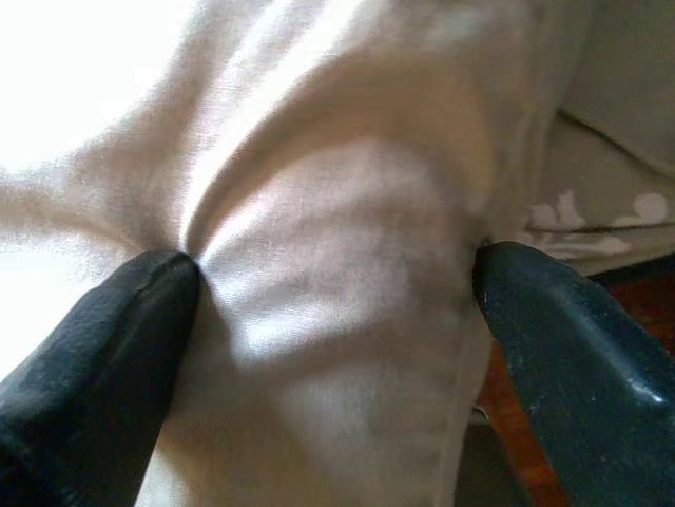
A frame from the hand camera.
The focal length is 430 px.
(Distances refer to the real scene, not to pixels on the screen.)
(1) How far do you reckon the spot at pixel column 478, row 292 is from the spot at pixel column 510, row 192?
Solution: 2.5 centimetres
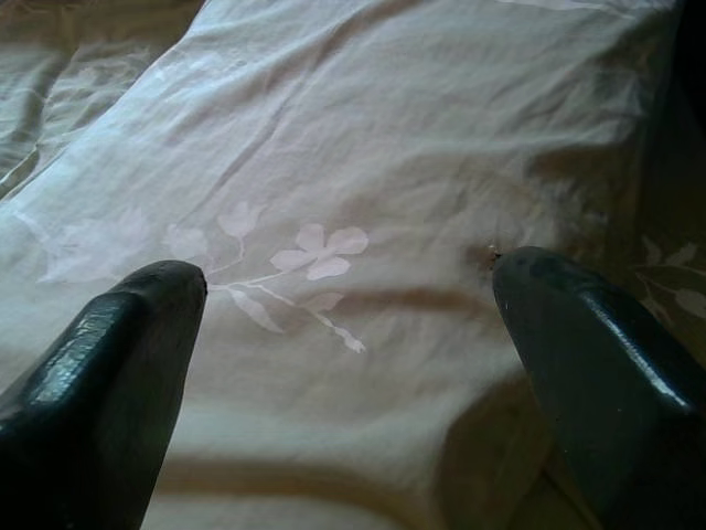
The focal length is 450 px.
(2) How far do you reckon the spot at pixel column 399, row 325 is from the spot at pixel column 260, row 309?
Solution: 6.7 centimetres
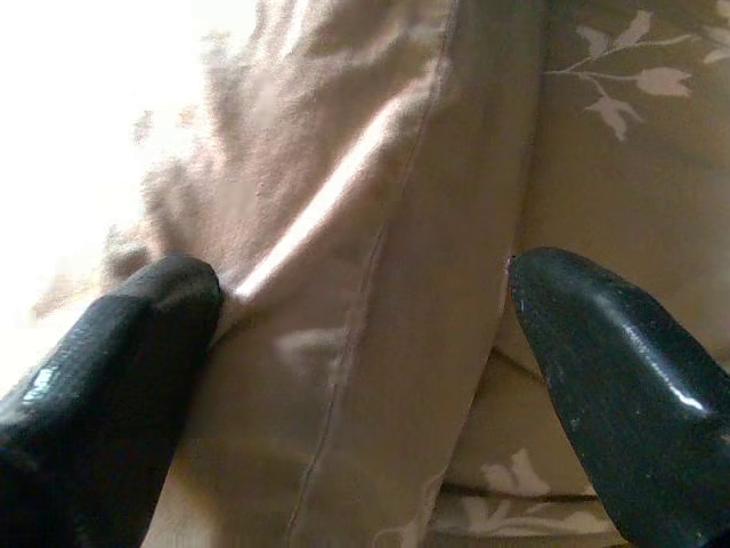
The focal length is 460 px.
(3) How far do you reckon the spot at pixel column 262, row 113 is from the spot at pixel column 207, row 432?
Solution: 7.5 centimetres
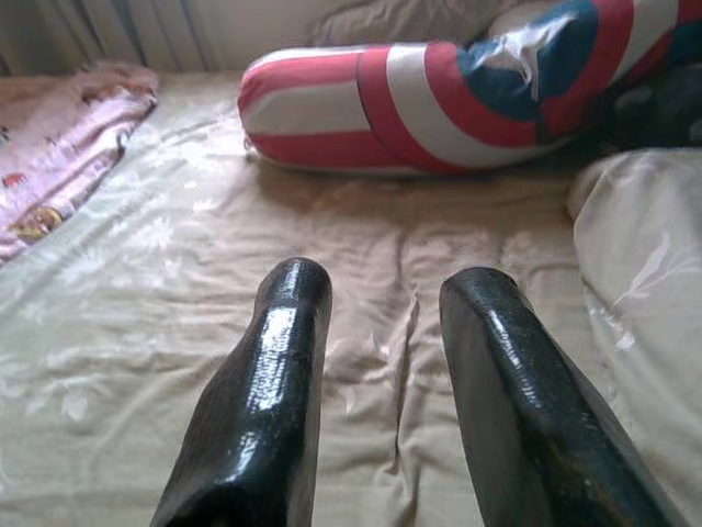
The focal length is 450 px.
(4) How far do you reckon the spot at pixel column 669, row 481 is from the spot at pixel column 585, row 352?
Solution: 14.4 centimetres
